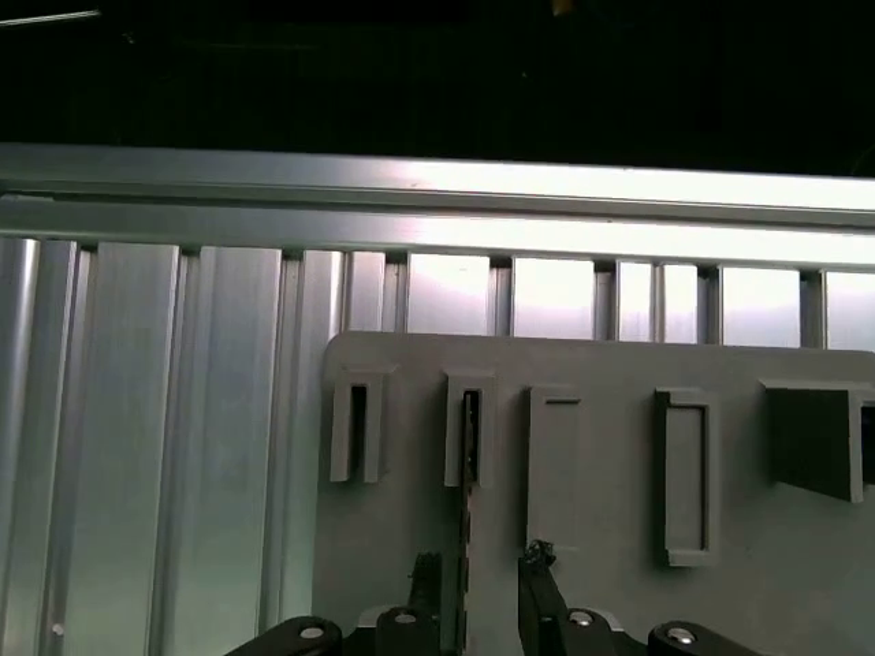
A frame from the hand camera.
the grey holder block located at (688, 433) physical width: 0.020m
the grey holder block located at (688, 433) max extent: 0.059m
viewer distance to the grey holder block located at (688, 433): 0.186m
